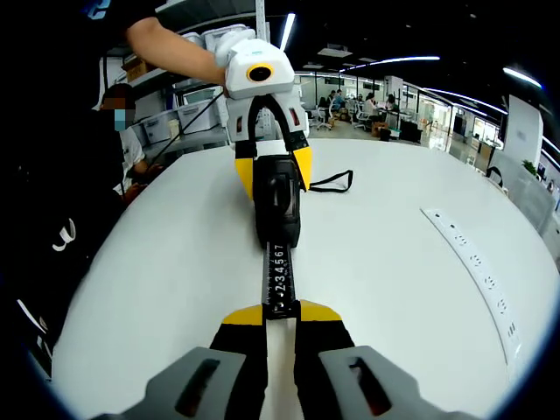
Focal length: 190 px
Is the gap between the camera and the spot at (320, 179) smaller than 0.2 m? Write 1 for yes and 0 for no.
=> 0
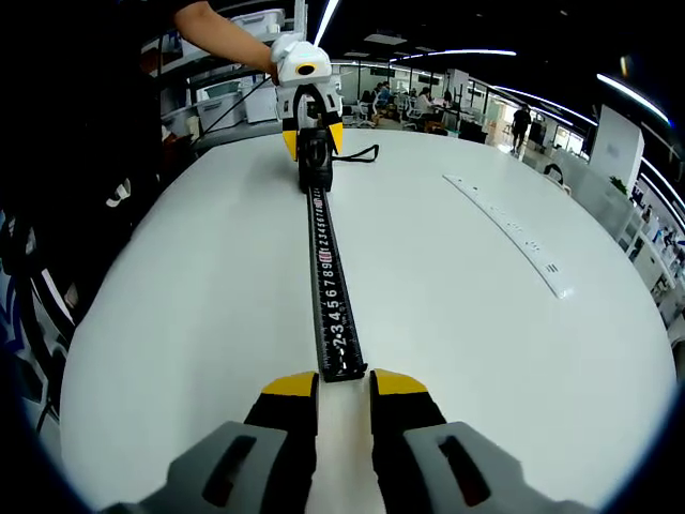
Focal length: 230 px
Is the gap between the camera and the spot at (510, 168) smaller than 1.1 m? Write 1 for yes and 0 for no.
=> 1
